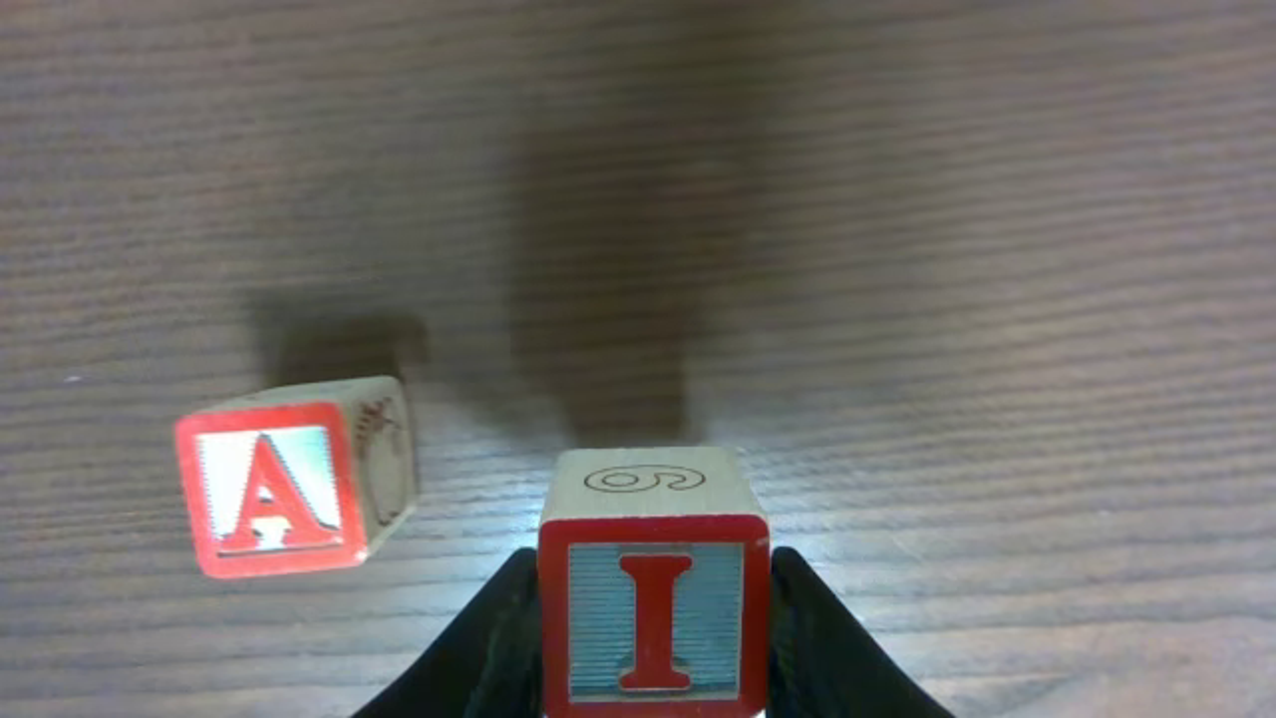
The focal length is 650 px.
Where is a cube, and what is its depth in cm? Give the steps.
Location: (652, 557)
Endpoints: (539, 582), (768, 582)
Apparent size = 768 - 539 = 229 px
Physical size: about 2.9 cm
Distance = focal length * physical size / apparent size = 650 * 2.9 / 229 = 8.2 cm
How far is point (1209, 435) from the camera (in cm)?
14.8
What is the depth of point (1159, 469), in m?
0.149
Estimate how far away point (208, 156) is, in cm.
13.4
